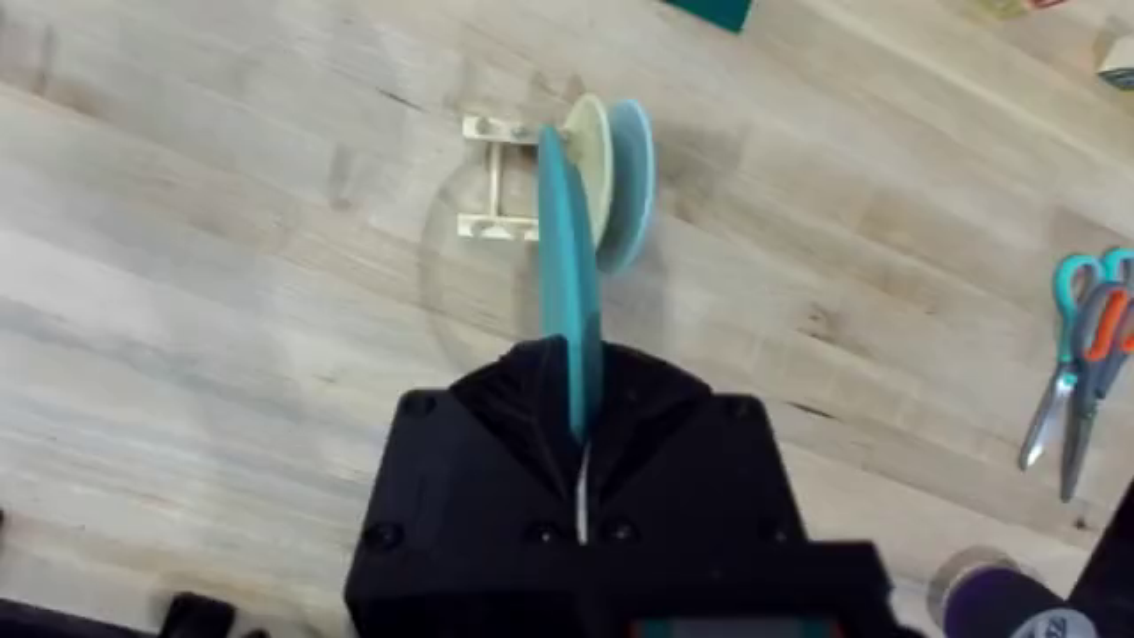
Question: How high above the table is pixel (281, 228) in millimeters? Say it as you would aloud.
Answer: Zero millimetres

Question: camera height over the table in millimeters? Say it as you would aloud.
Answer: Four hundred eighty-four millimetres

